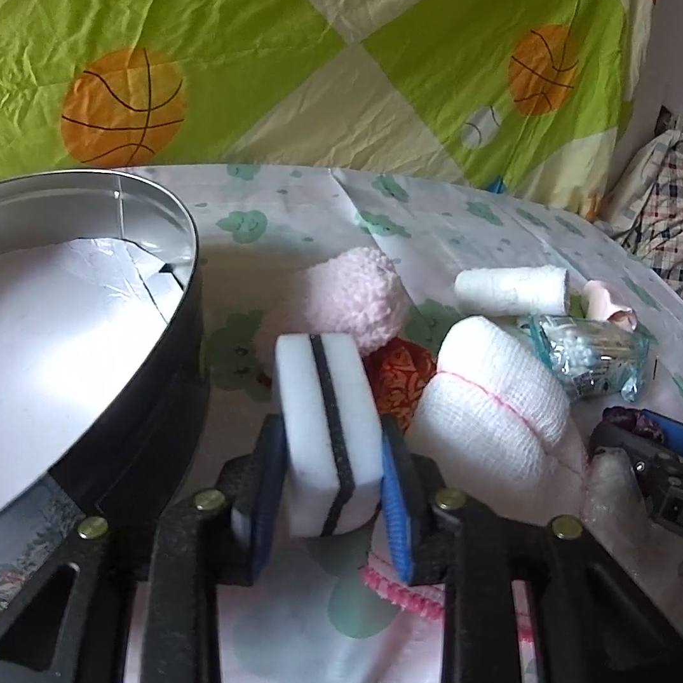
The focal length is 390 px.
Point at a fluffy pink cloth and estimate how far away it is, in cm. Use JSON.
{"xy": [353, 293], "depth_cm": 16.2}
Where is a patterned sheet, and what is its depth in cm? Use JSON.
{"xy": [311, 643], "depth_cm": 9.9}
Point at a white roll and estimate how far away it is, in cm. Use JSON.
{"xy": [512, 291], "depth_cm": 22.6}
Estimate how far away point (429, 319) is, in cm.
25.0
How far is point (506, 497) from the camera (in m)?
0.110
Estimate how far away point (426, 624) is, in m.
0.107
